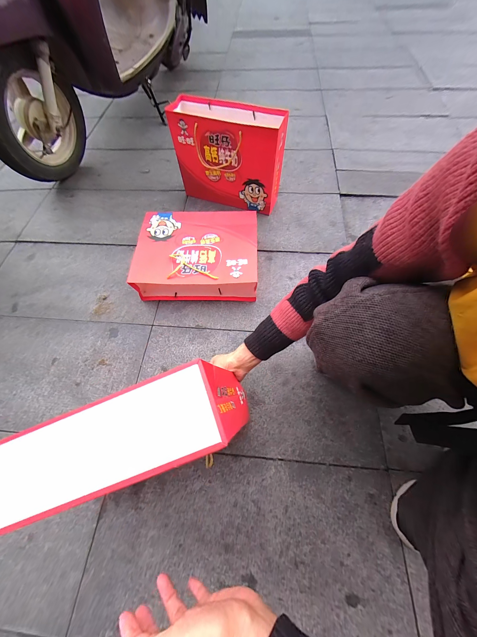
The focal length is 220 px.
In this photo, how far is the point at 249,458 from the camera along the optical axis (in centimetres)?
49.6

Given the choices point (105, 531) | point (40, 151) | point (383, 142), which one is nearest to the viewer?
point (105, 531)

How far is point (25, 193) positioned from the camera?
89.8cm

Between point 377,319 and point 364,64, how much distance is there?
1994 mm

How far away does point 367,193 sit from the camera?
2.849ft

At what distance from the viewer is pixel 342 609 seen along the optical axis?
15.20 inches

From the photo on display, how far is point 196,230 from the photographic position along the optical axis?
67.9cm

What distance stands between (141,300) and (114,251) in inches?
9.21

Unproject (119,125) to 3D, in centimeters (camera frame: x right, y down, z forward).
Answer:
(-61.3, -99.6, 114.9)

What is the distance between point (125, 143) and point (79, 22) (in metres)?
0.517

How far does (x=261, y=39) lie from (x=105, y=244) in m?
1.983

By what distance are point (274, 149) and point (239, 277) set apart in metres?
0.409

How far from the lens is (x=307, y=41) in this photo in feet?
5.032

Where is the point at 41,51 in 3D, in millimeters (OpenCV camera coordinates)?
(-574, -776, 648)

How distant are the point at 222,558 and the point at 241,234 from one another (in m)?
0.743

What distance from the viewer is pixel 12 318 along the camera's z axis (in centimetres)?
65.8

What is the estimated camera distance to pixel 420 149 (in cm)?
93.8

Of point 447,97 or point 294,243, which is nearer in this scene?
point 294,243

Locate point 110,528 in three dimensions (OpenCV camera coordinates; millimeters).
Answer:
(-258, 425, 450)

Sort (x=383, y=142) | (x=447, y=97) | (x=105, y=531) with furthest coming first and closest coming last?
(x=447, y=97)
(x=383, y=142)
(x=105, y=531)

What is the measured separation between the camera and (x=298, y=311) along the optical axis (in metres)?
0.397

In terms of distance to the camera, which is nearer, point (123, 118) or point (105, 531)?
point (105, 531)
